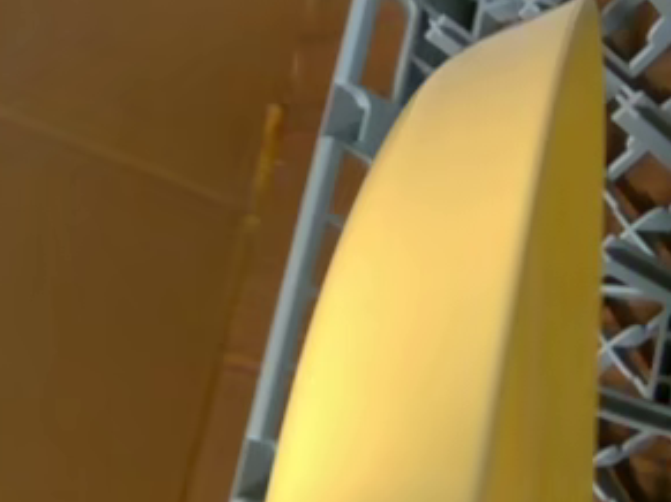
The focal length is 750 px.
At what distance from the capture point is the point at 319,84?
59.5 cm

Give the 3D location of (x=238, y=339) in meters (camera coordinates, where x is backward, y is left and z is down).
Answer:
(-0.581, 0.076, 0.070)

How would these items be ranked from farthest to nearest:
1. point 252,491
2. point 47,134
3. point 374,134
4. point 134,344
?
point 134,344
point 47,134
point 374,134
point 252,491

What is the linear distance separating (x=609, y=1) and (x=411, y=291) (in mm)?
373

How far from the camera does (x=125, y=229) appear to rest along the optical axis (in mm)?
537

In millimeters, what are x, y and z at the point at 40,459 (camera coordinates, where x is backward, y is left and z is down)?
(-501, 205, 145)

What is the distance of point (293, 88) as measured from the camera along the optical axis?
61.7 centimetres

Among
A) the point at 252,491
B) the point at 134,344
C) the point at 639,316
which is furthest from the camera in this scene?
the point at 134,344

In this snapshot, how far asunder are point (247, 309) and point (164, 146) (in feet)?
0.455

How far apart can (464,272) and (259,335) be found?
19.55 inches

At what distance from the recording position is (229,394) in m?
0.571

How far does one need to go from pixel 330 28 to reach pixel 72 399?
34.4 centimetres

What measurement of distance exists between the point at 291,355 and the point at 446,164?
0.302 metres

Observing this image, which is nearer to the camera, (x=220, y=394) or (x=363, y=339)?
(x=363, y=339)

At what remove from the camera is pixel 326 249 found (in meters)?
0.396

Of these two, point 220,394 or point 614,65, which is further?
point 220,394

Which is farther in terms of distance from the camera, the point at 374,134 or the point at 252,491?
the point at 374,134

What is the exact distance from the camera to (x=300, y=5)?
24.79 inches

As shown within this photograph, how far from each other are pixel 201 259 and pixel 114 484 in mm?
181

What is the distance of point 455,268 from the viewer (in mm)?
75

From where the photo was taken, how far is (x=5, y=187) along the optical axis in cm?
48.4

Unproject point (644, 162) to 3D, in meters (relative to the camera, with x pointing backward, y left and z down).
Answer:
(-0.354, -0.142, -0.040)

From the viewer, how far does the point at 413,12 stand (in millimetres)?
421
